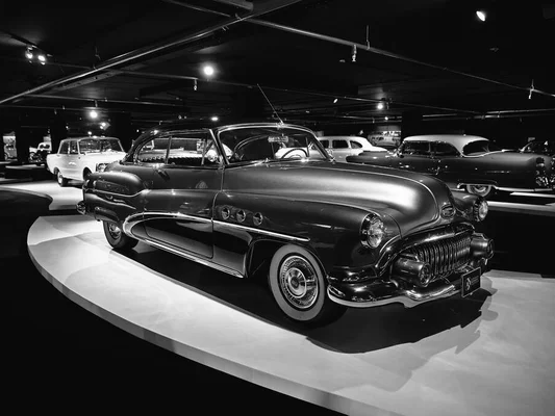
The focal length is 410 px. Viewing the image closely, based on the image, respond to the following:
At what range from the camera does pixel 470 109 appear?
23853mm

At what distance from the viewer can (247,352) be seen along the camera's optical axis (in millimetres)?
2932

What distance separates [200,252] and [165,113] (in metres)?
23.3

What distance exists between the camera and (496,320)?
3.45m

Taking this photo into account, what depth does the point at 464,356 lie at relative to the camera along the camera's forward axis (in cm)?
289

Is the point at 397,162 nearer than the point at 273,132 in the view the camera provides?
No

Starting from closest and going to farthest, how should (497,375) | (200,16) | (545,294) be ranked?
(497,375), (545,294), (200,16)

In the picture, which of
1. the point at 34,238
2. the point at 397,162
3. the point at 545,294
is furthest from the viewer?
the point at 397,162

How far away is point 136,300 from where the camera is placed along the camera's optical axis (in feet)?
12.8

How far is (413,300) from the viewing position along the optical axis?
117 inches

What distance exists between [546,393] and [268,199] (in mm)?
2307

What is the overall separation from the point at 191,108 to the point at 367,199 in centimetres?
2192

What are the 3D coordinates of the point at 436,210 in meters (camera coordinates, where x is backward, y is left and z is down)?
(-3.39, -1.30, 0.02)

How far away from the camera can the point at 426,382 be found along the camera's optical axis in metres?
2.57

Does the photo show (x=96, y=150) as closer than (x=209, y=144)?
No

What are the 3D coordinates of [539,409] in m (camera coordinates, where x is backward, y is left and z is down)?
(-2.31, -1.46, 1.12)

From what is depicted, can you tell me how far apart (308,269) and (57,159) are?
12599 mm

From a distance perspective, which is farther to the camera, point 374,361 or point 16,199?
point 16,199

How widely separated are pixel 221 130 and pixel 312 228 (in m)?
1.62

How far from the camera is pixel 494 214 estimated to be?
8489mm

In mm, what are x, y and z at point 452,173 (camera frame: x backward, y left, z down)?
(-9776, -4133, -824)

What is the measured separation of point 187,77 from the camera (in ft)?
39.9

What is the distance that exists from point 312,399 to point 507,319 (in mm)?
1990
